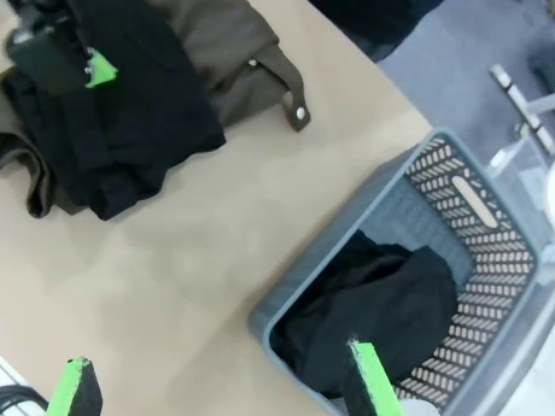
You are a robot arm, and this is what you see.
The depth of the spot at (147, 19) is 16.7 inches.
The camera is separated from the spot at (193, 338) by 18.5 inches.
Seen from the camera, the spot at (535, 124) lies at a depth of 70.4 inches.
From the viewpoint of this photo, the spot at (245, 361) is 19.0 inches away.
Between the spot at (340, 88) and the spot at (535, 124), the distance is 66.2 inches.
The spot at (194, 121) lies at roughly 16.1 inches from the camera.
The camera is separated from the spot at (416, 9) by 24.1 inches.
